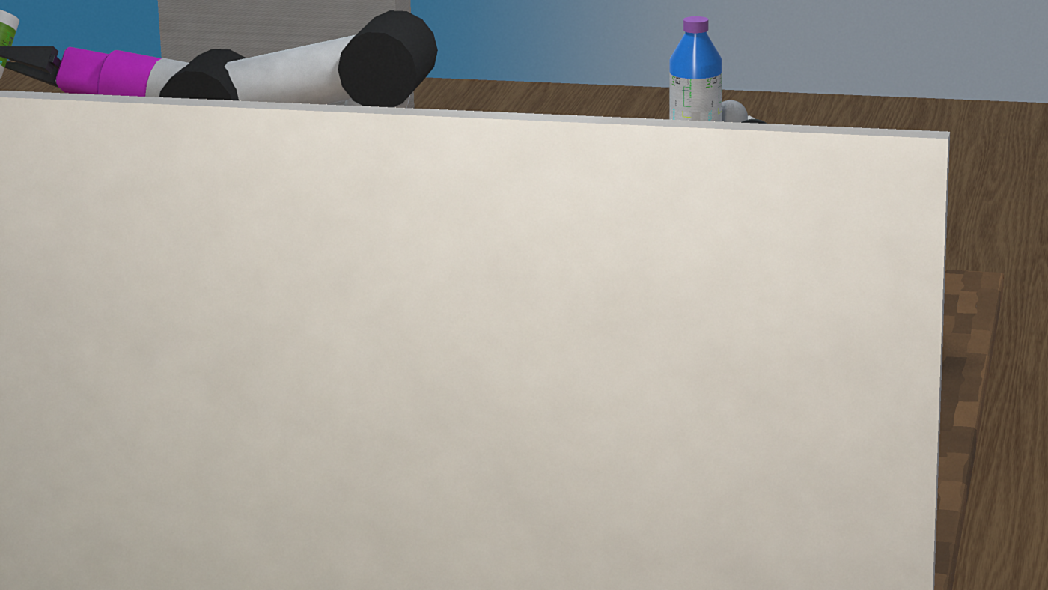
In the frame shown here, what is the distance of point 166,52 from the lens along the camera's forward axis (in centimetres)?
483.5

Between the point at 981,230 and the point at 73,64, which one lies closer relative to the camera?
the point at 73,64

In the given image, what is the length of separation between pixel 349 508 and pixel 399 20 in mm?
1114

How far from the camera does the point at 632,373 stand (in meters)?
2.32

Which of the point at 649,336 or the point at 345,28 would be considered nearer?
the point at 649,336

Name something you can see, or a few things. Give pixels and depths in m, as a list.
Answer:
- bottle (695, 75): 3.294 m

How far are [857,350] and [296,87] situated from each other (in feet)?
4.23

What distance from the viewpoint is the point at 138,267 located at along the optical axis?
2.39 m

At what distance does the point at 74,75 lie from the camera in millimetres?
3466

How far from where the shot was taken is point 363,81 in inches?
132.96

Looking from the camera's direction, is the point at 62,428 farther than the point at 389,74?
No

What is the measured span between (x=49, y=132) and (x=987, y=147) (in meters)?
4.84

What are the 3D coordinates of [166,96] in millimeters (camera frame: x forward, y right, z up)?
(3397, -440, 245)

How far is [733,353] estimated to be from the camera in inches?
90.43

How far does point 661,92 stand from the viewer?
7.47 m

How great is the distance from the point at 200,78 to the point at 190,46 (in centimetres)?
146.3

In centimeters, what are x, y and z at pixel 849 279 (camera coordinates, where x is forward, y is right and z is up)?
(225.3, 26.6, 1.3)

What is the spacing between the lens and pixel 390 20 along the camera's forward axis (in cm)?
340.5
